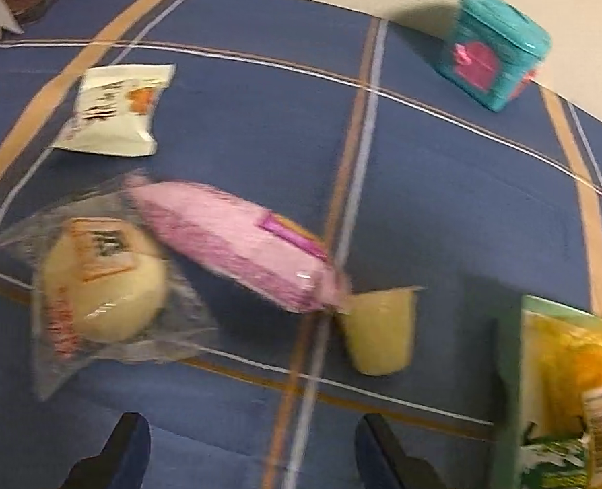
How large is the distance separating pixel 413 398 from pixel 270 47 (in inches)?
11.11

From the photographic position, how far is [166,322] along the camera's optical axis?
0.526 ft

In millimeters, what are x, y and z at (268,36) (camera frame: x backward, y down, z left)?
(-327, -182, 23)

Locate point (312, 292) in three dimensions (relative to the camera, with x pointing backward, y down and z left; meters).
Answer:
(-0.160, 0.019, -0.004)

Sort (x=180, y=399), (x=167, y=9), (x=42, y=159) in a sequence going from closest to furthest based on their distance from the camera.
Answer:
(x=180, y=399), (x=42, y=159), (x=167, y=9)

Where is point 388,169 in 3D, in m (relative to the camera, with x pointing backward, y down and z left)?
(-0.260, -0.049, -0.056)

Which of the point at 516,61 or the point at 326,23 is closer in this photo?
the point at 516,61

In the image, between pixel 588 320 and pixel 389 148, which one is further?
pixel 389 148

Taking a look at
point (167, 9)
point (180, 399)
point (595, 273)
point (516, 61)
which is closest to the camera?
point (180, 399)

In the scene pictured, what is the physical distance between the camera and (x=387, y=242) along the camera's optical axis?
23.1cm

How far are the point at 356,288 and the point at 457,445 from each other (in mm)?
97

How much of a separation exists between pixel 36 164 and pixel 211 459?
20.9cm

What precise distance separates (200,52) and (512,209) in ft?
0.857

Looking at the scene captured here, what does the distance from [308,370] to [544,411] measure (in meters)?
0.135

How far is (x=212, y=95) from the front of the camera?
0.273m

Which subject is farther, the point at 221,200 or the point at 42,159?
the point at 42,159

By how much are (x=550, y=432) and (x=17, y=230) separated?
289 mm

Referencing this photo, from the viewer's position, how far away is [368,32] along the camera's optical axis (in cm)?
36.2

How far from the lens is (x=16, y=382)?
155mm

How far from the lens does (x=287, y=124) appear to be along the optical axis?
0.267 metres

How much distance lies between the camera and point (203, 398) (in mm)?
170

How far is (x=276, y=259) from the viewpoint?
6.43 inches

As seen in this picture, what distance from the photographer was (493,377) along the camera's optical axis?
200 mm
